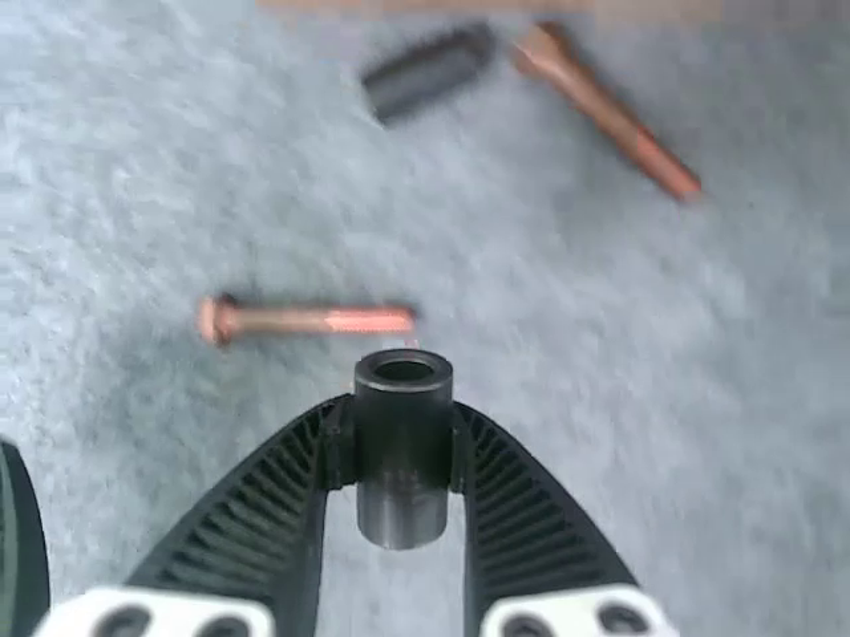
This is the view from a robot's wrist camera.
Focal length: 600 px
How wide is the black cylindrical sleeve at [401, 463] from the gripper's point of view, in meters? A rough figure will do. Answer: That'd be about 0.02 meters.
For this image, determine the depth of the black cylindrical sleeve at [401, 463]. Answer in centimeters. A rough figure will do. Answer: Its depth is about 12 centimeters.
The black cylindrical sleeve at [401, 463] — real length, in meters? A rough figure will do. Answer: Roughly 0.04 meters.
